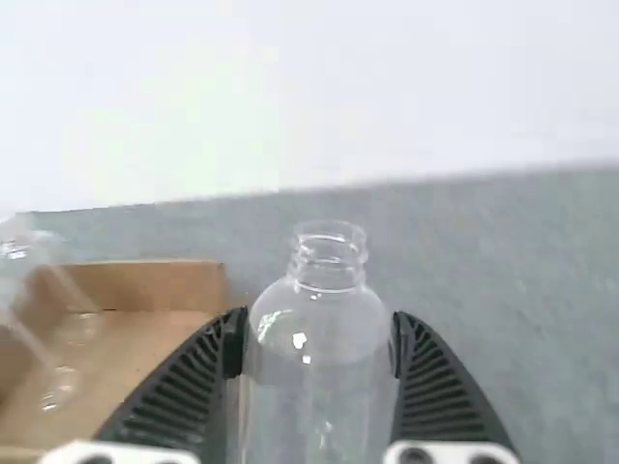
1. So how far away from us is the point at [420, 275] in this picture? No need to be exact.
332 mm
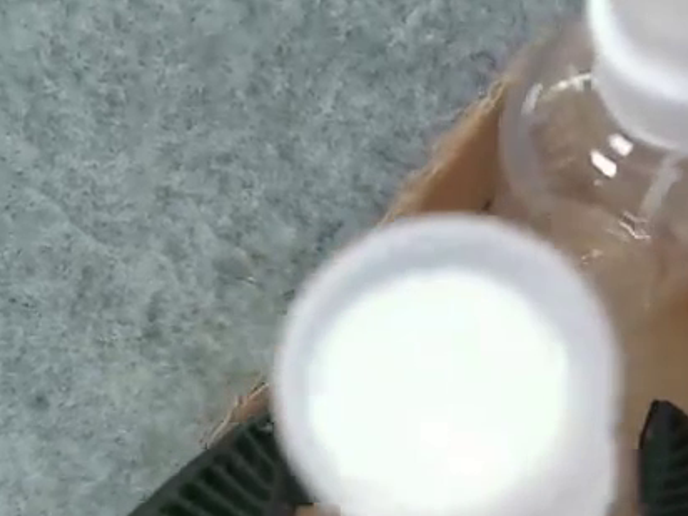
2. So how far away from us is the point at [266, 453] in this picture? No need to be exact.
113 mm
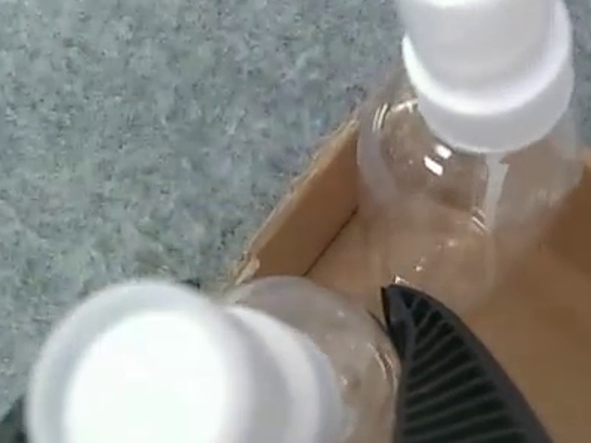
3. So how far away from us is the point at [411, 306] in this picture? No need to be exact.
128 mm
